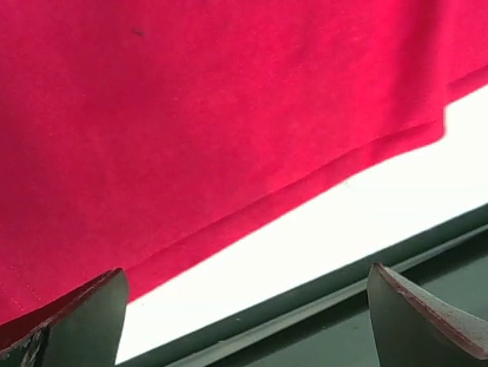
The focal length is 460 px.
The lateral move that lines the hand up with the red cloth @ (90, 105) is 4.9 cm to the left.
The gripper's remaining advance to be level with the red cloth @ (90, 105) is 4.1 cm.
